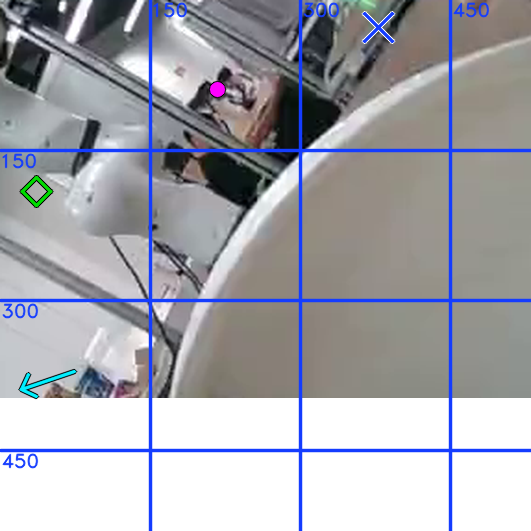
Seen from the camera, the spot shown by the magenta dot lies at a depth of 6.63m.
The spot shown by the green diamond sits 6.09m from the camera.
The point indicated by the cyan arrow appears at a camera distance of 4.94m.
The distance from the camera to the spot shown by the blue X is 2.16m.
